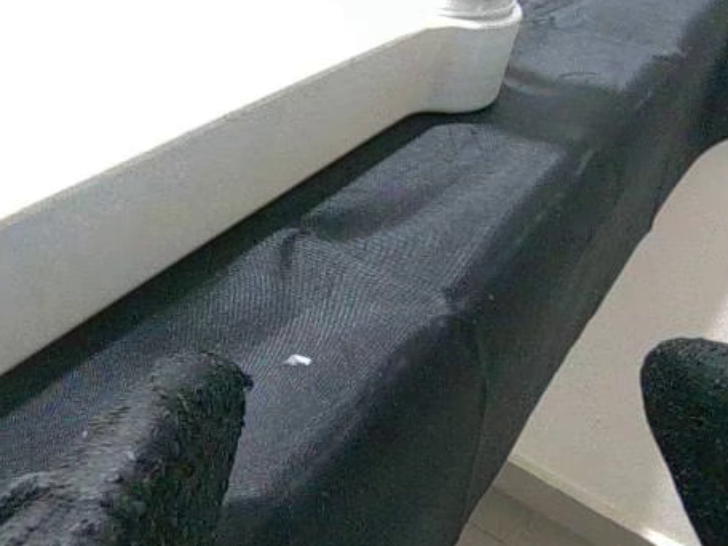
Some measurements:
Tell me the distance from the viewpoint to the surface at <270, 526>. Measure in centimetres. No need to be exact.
12
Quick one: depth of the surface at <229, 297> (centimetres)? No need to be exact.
17
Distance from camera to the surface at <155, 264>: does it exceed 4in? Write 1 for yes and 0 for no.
1
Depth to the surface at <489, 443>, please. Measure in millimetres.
203
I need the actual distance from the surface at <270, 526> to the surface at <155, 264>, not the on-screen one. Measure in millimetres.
82
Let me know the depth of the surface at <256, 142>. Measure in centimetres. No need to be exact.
19
